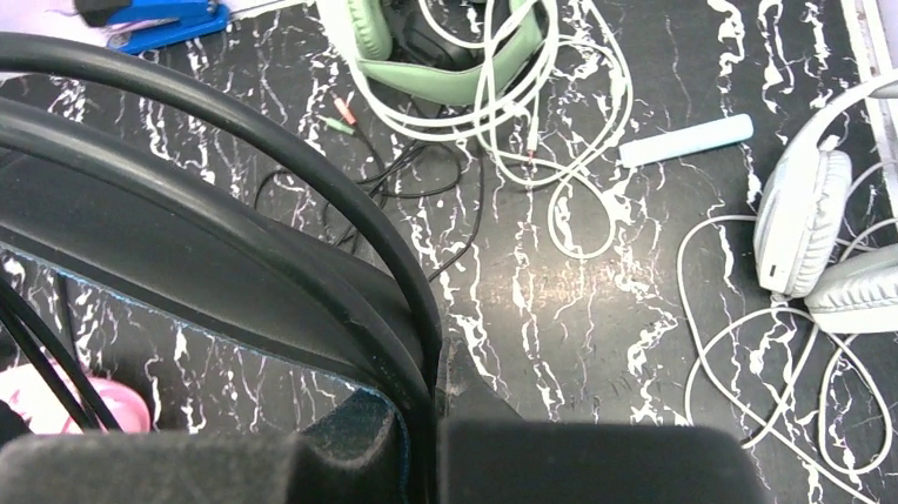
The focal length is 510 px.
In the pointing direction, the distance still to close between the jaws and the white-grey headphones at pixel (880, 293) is 15.1 cm.
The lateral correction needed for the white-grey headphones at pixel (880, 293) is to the right.
